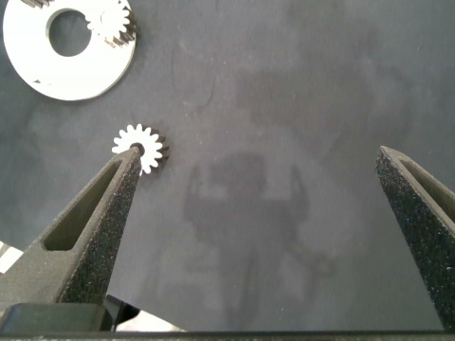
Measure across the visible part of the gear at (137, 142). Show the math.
Real span ≈ 5.4 cm
Edge pixels: (120, 130), (160, 160)
Span in pixels = sqrt((160 - 120)^2 + (160 - 130)^2) = 50 px
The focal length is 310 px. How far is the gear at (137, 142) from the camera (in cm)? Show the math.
Depth = focal length * real span / span in pixels = 310 * 5.4 / 50 = 33.5 cm
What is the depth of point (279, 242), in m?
0.333
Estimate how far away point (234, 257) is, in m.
0.336
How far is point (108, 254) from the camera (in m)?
0.094
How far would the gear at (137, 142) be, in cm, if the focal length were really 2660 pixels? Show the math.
Depth = focal length * real span / span in pixels = 2660 * 5.4 / 50 = 287.3 cm
